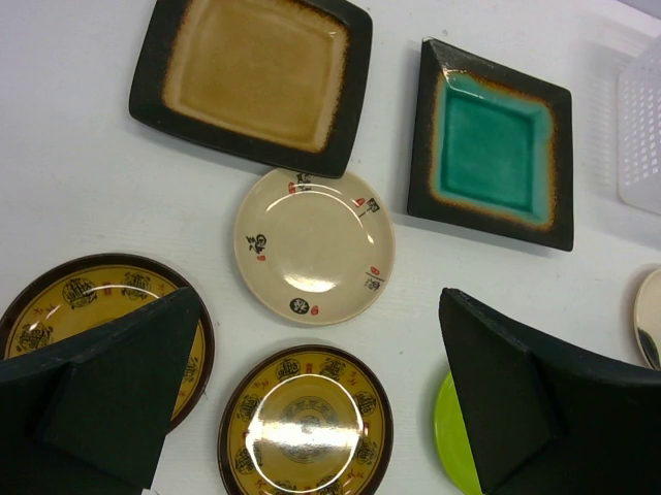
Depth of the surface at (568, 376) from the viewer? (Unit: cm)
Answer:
Roughly 6.9 cm from the viewpoint.
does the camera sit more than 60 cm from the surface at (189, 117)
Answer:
No
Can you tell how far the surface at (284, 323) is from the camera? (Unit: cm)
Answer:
It's about 35.5 cm away.
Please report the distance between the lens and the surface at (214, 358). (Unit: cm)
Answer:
It's about 32.1 cm away.
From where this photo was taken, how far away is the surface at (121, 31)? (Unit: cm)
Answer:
It's 35.7 cm away.
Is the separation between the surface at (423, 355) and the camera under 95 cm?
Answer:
Yes
